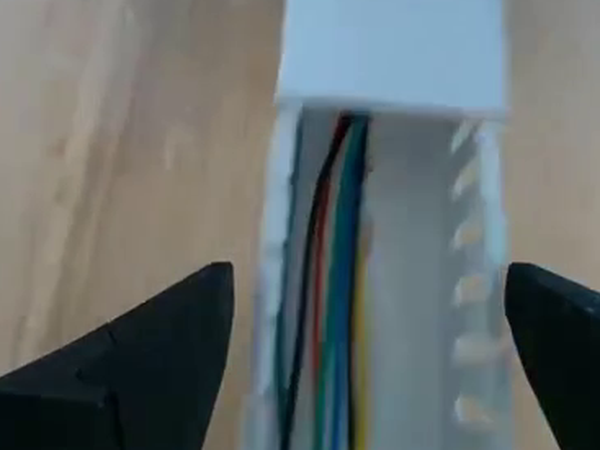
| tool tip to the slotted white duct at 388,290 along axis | 0.043 m. |
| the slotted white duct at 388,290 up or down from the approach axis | Down. |
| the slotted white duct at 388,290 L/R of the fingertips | Right. |
